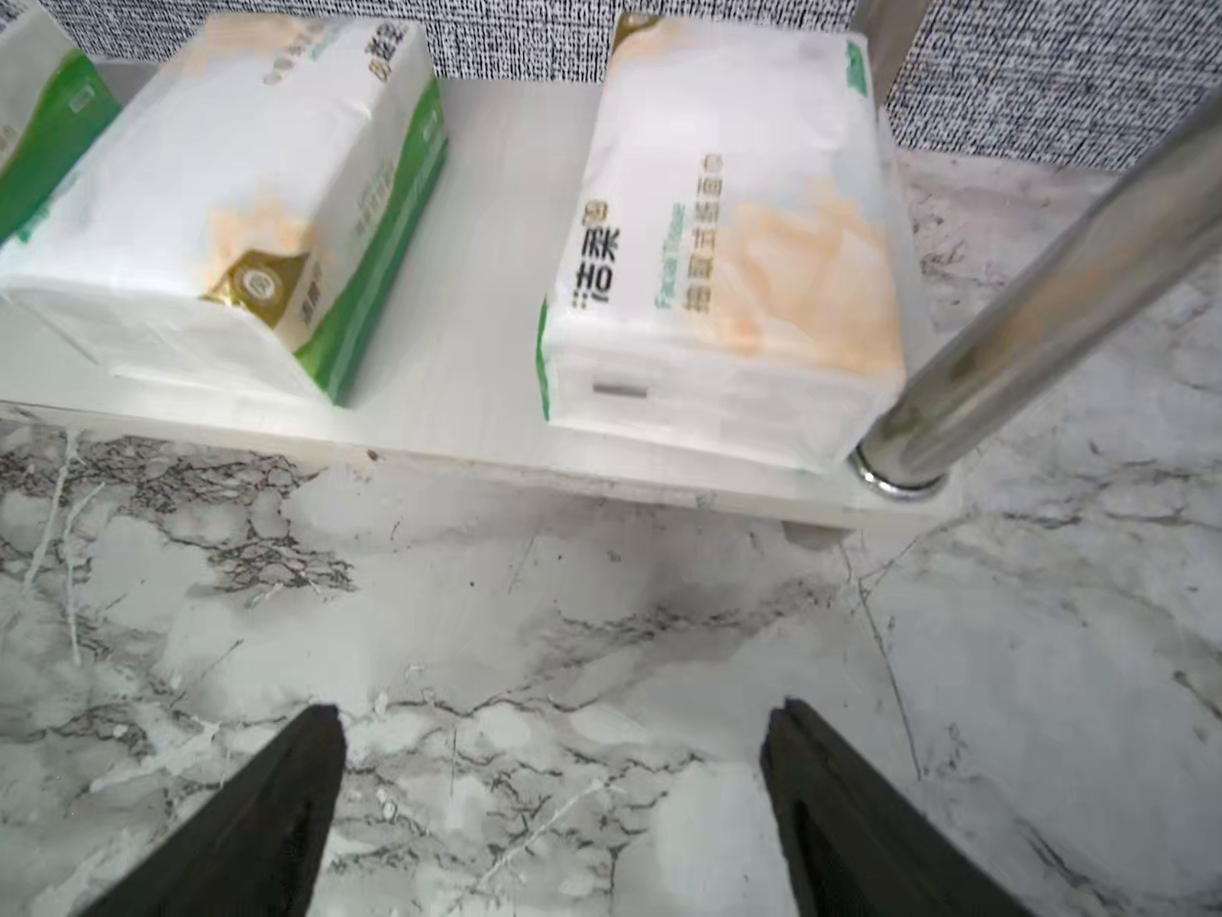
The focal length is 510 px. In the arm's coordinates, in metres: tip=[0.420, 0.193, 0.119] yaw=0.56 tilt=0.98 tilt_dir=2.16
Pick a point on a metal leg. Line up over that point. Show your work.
Metal leg: at (1089, 297)
Going straight down, the gripper lands at: (570, 746)
Gap right in the picture: about 0.099 m
Gap up in the picture: about 0.065 m
Picture right, in the arm's axes = (cos(yaw), sin(yaw)) = (cos(0.56), sin(0.56)) = (0.847, 0.531)
Picture up, in the arm's axes = (-sin(yaw), cos(yaw)) = (-0.531, 0.847)
Move = gap right * picture right + gap up * picture up = 0.099 * (0.847, 0.531) + 0.065 * (-0.531, 0.847) = (0.049, 0.108) m
New position = tip + move = (0.420, 0.193) + (0.049, 0.108) = (0.469, 0.301) m
Length of the move = sqrt(0.049^2 + 0.108^2) = 0.119 m
Lined up before the move (within 0.02 m)? 0.119 >= 0.02, so no
